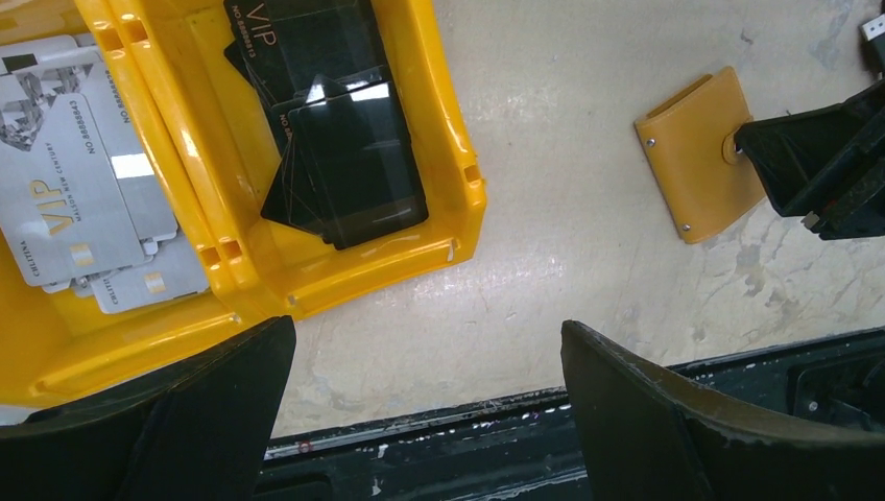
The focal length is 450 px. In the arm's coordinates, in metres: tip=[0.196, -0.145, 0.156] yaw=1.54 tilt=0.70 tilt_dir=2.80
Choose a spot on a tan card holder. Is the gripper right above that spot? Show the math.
Tan card holder: at (708, 180)
Going straight down, the gripper lands at: (385, 264)
Gap right in the image ≈ 0.235 m
Gap up in the image ≈ 0.047 m
Image right, in the arm's axes = (cos(yaw), sin(yaw)) = (cos(1.54), sin(1.54)) = (0.031, 1.000)
Image up, in the arm's axes = (-sin(yaw), cos(yaw)) = (-1.000, 0.031)
Move = gap right × image right + gap up × image up = 0.235 × (0.031, 1.000) + 0.047 × (-1.000, 0.031) = (-0.040, 0.236) m
Goal = tip + move = (0.196, -0.145) + (-0.040, 0.236) = (0.156, 0.091) m
Distance to move = √((-0.040)² + 0.236²) = 0.239 m
Lined up (within 0.02 m)? 0.239 ≥ 0.02, so no
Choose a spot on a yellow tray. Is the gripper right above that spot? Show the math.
Yellow tray: at (75, 350)
Going straight down, the gripper lands at: (385, 264)
Gap right in the image ≈ -0.160 m
Gap up in the image ≈ -0.043 m
Image right, in the arm's axes = (cos(yaw), sin(yaw)) = (cos(1.54), sin(1.54)) = (0.031, 1.000)
Image up, in the arm's axes = (-sin(yaw), cos(yaw)) = (-1.000, 0.031)
Move = gap right × image right + gap up × image up = -0.160 × (0.031, 1.000) + (-0.043) × (-1.000, 0.031) = (0.038, -0.161) m
Goal = tip + move = (0.196, -0.145) + (0.038, -0.161) = (0.234, -0.306) m
Distance to move = √(0.038² + (-0.161)²) = 0.165 m
Lined up (within 0.02 m)? 0.165 ≥ 0.02, so no
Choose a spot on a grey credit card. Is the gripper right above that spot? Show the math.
Grey credit card: at (63, 206)
Going straight down, the gripper lands at: (385, 264)
Gap right in the image ≈ -0.155 m
Gap up in the image ≈ 0.032 m
Image right, in the arm's axes = (cos(yaw), sin(yaw)) = (cos(1.54), sin(1.54)) = (0.031, 1.000)
Image up, in the arm's axes = (-sin(yaw), cos(yaw)) = (-1.000, 0.031)
Move = gap right × image right + gap up × image up = -0.155 × (0.031, 1.000) + 0.032 × (-1.000, 0.031) = (-0.037, -0.154) m
Goal = tip + move = (0.196, -0.145) + (-0.037, -0.154) = (0.159, -0.299) m
Distance to move = √((-0.037)² + (-0.154)²) = 0.158 m
Lined up (within 0.02 m)? 0.158 ≥ 0.02, so no
